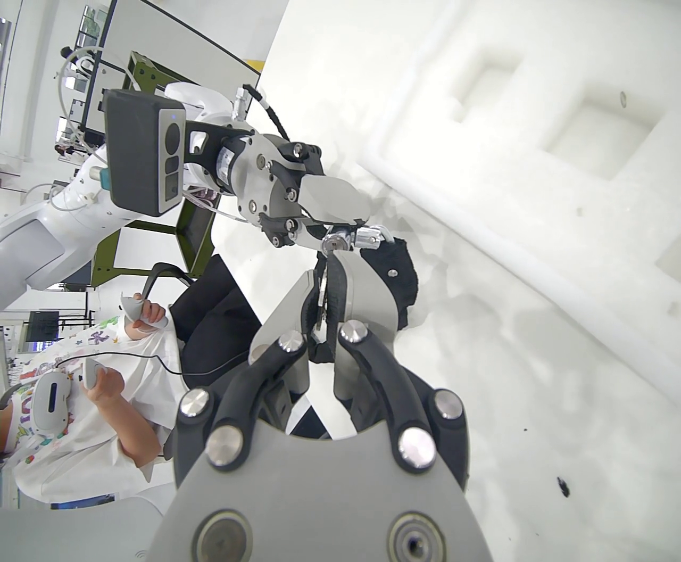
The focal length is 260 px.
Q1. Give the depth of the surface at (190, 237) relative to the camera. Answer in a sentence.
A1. The camera depth at the surface at (190, 237) is 105.0 centimeters.

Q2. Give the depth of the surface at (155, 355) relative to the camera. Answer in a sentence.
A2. The camera depth at the surface at (155, 355) is 66.2 centimeters.

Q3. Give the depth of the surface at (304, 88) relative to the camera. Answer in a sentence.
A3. The camera depth at the surface at (304, 88) is 38.3 centimeters.

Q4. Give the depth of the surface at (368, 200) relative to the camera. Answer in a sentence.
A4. The camera depth at the surface at (368, 200) is 30.1 centimeters.

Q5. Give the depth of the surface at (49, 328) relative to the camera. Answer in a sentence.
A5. The camera depth at the surface at (49, 328) is 413.8 centimeters.

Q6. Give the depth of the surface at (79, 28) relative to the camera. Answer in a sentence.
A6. The camera depth at the surface at (79, 28) is 282.3 centimeters.

